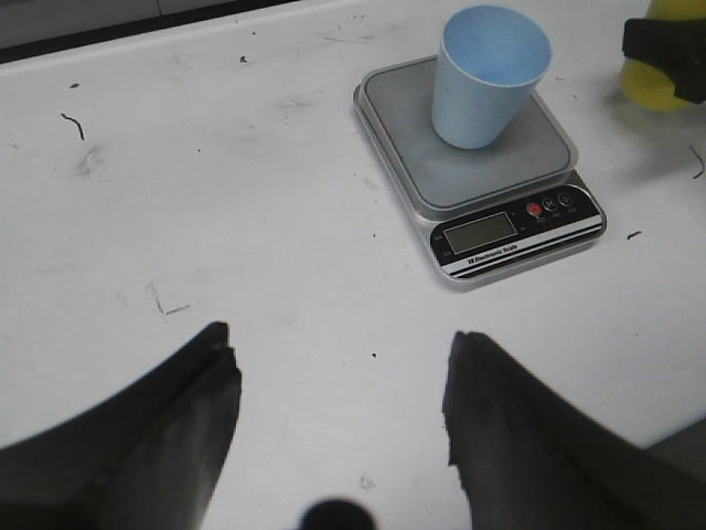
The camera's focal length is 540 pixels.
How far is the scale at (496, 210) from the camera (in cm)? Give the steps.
Actual span ≈ 14.6 cm
Opposite edges: (402, 198), (555, 121)
Apparent span = √((555 - 402)² + (198 - 121)²) = 171 px
Distance from the camera = focal length × actual span / apparent span = 540 × 14.6 / 171 = 46.1 cm
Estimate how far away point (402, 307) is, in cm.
40.0
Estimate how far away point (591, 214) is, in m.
0.427
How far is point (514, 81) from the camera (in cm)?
40.3
